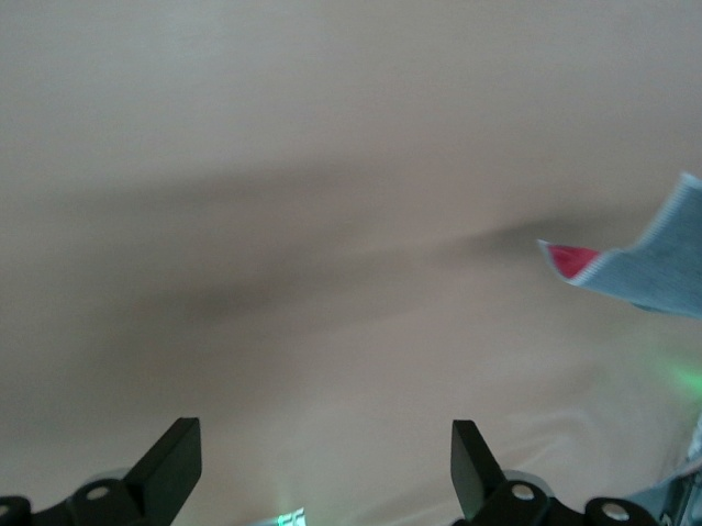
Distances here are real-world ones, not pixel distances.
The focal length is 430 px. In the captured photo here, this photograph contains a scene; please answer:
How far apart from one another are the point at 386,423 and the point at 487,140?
0.40 meters

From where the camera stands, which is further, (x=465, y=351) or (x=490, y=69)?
(x=465, y=351)

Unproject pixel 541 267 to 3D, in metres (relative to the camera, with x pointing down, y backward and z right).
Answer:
(0.006, -0.578, 0.260)

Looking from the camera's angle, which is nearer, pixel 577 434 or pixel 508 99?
pixel 508 99

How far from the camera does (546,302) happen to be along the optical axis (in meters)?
0.60

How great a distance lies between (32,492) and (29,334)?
0.20m

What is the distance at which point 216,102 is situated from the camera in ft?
1.28

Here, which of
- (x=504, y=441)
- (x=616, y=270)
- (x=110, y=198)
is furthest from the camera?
(x=504, y=441)

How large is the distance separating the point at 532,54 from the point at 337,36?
0.22m

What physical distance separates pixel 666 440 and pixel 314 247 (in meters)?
0.86

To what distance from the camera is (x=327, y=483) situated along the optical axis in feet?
2.00

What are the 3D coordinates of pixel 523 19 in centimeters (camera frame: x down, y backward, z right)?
(-25.7, -44.6, 18.2)

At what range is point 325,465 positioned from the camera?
59.4cm

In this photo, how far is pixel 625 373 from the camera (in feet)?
2.37

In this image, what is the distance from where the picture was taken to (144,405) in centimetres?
47.9

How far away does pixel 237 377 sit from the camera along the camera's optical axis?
50.2 centimetres

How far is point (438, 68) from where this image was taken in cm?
44.0

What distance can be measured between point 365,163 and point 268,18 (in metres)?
0.16

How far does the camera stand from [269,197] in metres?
0.44

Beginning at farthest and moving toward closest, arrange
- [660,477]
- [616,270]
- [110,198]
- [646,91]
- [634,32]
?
[660,477], [646,91], [634,32], [110,198], [616,270]

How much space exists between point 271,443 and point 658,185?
635mm

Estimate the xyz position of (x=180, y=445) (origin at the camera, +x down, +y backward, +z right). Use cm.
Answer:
(5.7, -13.2, -5.3)

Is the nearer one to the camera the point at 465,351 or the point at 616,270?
the point at 616,270
